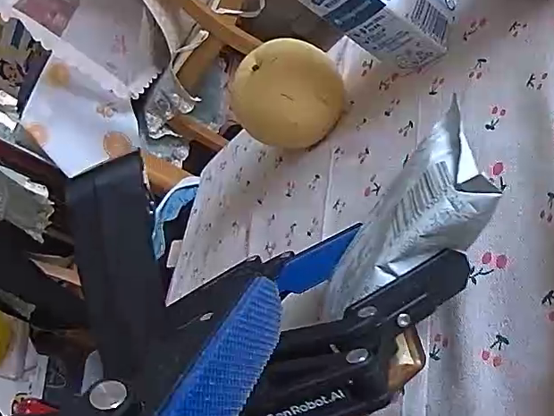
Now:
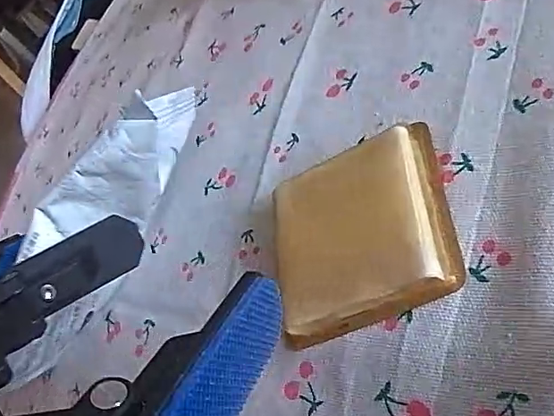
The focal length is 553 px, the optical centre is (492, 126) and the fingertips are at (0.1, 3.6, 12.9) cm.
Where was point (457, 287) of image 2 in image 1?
[422, 366]
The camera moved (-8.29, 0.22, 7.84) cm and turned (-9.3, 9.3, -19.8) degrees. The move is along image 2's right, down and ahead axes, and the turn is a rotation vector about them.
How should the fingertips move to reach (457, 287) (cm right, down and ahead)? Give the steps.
Match in image 1: (422, 366)
Lens distortion: too large to triangulate
Depth ≈ 14.5 cm
Right of the camera ≈ -1.0 cm
Down from the camera ≈ 4.4 cm
From the fingertips = (right, down, depth) - fingertips = (-1.0, 4.4, 14.5) - (0.1, 3.6, 12.9) = (-1.1, 0.8, 1.6) cm
Would the fingertips close on that exact spot? maybe
